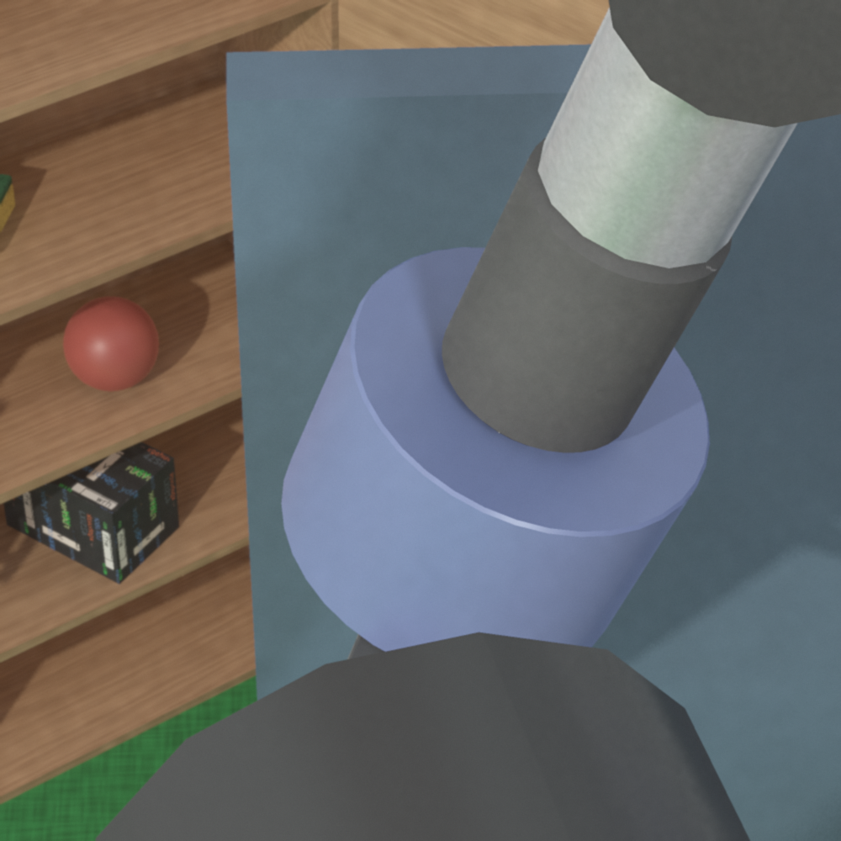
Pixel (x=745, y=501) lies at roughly 65.0 centimetres from the camera.
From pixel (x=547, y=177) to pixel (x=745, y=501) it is 22.1 centimetres.
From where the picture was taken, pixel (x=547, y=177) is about 45.1 centimetres away.
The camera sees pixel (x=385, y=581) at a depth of 49.5 centimetres.
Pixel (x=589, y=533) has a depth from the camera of 47.7 centimetres.
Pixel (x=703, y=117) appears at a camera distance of 42.1 centimetres.
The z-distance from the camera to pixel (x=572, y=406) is 47.4 centimetres.
